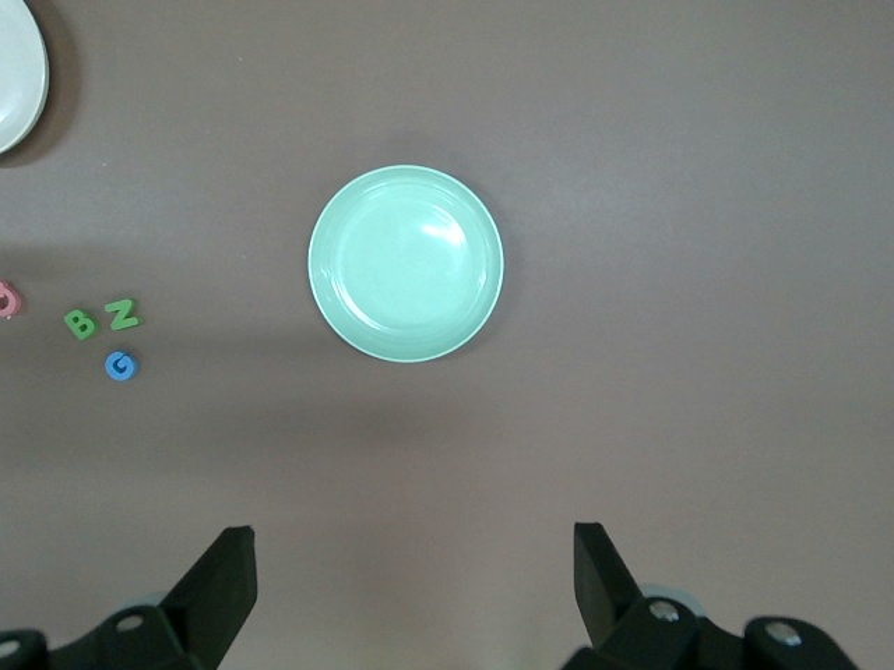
The physical width of the mint green plate near 405,258 comes out to 20.1 cm.
The depth of the mint green plate near 405,258 is 56.6 cm.
